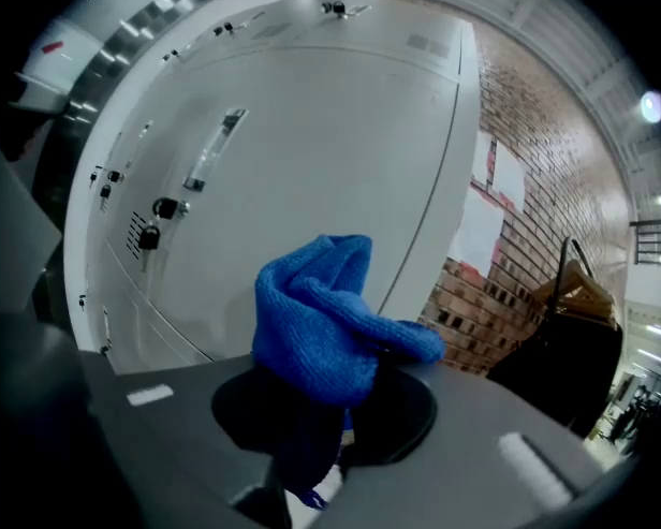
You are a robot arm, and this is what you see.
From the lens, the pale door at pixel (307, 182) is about 0.12 m away.
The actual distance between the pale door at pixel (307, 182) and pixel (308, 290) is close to 0.09 m.
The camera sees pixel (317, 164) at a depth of 0.12 m.
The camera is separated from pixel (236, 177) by 0.12 m.
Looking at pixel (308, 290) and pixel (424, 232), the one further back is pixel (424, 232).
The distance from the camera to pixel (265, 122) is 0.12 m.
